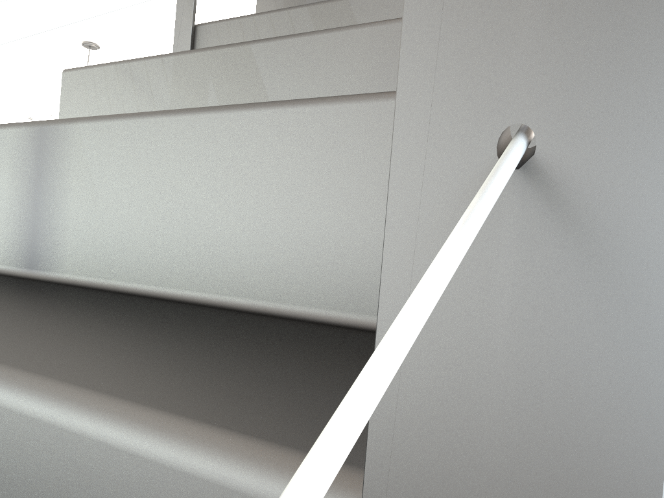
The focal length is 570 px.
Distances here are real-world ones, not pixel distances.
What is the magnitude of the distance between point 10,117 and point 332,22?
4061 millimetres

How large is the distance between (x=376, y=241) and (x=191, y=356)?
18cm

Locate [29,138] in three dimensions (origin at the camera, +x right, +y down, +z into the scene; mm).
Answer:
(-317, -132, 603)

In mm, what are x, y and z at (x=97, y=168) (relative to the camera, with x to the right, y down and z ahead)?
(-223, -91, 546)

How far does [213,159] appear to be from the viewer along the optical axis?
0.47 m

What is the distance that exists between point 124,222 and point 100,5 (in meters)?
2.33

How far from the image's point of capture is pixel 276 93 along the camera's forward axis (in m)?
0.75

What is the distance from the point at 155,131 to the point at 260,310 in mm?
195

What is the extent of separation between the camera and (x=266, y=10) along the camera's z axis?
1383mm

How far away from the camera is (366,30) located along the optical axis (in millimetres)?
684

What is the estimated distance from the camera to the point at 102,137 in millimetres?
544

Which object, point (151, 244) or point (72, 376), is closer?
point (72, 376)

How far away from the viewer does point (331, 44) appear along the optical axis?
71cm

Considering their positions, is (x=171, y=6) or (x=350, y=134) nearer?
(x=350, y=134)

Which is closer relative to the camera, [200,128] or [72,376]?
[72,376]

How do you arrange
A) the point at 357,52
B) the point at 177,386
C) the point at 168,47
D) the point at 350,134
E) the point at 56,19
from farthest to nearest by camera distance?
1. the point at 168,47
2. the point at 56,19
3. the point at 357,52
4. the point at 350,134
5. the point at 177,386

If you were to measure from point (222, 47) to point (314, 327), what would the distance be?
558 mm

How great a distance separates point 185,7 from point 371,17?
434 millimetres

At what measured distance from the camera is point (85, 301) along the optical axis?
0.42m

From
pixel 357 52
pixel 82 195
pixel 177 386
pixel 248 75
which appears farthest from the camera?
pixel 248 75

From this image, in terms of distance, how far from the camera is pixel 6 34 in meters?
2.89

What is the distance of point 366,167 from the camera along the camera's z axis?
400mm

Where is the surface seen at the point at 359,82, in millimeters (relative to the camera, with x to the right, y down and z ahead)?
(33, -217, 686)
